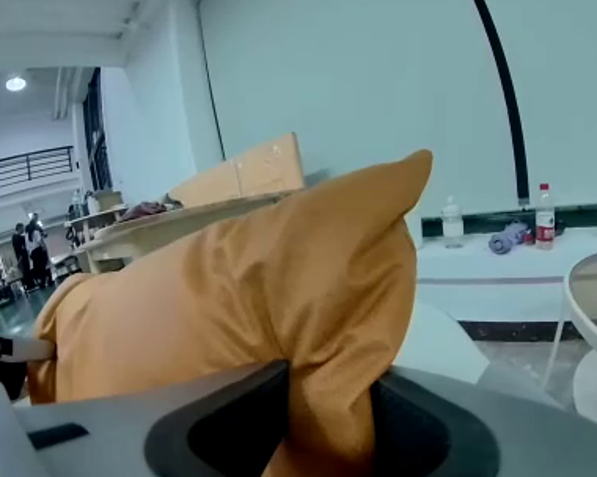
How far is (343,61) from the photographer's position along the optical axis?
101.2 cm

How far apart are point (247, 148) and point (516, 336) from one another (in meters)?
1.782

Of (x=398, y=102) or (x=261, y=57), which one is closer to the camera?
(x=398, y=102)

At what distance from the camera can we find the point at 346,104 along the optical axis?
3.521 ft

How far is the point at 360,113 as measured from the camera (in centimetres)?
104.8

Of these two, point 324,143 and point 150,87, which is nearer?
point 324,143

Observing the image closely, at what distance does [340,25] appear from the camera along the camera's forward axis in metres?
0.956

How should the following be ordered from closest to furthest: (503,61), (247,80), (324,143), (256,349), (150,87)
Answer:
(256,349) → (503,61) → (324,143) → (247,80) → (150,87)

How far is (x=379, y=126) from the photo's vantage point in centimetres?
101.3

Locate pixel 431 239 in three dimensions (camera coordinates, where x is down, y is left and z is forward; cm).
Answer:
(0.1, -61.7, 100.4)

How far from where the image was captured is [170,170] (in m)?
1.804

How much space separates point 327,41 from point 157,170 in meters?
1.740

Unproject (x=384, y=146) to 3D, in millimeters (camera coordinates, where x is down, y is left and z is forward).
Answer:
(-435, -396, 1028)

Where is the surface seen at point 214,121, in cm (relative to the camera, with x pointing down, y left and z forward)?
(-88.8, 64.8, 167.2)

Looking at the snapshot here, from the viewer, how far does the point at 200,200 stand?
1546 millimetres

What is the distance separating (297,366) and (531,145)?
1.151 m

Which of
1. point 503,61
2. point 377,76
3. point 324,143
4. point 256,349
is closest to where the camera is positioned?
point 256,349

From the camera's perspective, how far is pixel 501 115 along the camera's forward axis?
691 millimetres

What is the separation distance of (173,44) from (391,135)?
5.801ft

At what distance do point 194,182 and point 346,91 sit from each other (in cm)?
112.2

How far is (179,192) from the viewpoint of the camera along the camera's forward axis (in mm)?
1687

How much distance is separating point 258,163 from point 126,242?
0.745 m
